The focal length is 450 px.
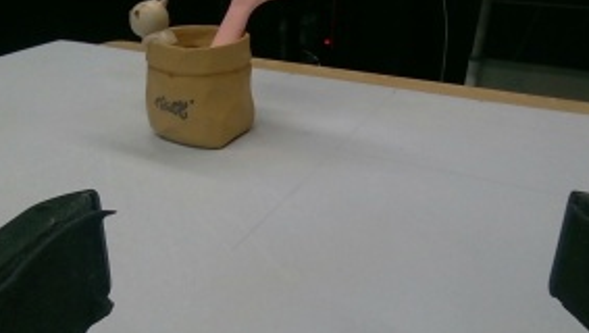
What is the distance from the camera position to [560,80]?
1571 millimetres

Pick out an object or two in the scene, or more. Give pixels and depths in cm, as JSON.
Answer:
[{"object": "holder", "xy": [198, 88], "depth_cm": 32.0}]

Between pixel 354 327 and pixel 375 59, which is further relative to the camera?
pixel 375 59

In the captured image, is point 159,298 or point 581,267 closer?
point 581,267

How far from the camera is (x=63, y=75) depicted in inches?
20.57

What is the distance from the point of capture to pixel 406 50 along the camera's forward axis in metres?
1.730

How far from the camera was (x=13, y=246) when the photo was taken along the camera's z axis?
64 mm

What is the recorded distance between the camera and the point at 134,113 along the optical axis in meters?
0.415

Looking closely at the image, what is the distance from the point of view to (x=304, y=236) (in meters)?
0.247

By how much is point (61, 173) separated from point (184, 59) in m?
0.118

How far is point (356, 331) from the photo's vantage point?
7.42 inches

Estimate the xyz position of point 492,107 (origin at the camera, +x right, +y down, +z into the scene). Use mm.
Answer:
(176, -53, 408)

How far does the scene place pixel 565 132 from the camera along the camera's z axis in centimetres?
35.9

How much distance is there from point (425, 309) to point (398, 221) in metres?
0.067

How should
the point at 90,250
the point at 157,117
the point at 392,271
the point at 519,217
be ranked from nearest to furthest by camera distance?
the point at 90,250
the point at 392,271
the point at 519,217
the point at 157,117

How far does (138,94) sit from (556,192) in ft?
1.243

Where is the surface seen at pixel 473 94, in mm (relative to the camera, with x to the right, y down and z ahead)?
(192, -77, 492)
